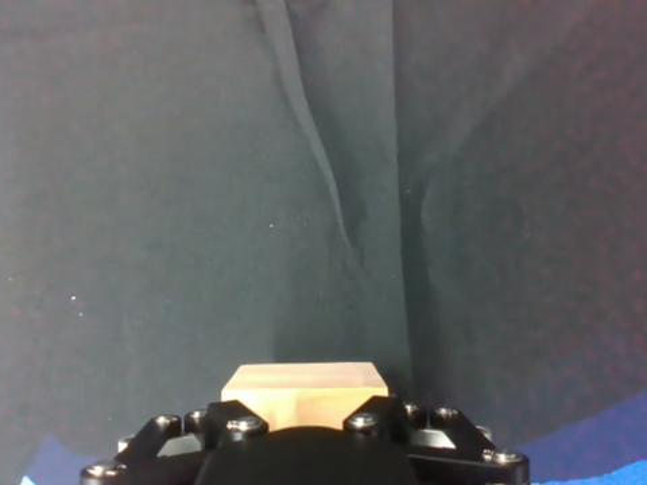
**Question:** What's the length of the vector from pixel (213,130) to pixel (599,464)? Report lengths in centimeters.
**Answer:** 25.6 cm

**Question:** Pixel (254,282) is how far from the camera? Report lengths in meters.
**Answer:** 0.309 m

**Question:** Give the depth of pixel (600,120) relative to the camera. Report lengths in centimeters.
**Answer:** 32.7 cm

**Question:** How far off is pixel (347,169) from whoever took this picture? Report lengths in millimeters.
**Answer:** 320 mm

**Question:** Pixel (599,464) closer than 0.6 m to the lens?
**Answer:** yes

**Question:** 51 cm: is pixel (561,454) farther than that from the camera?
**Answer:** no

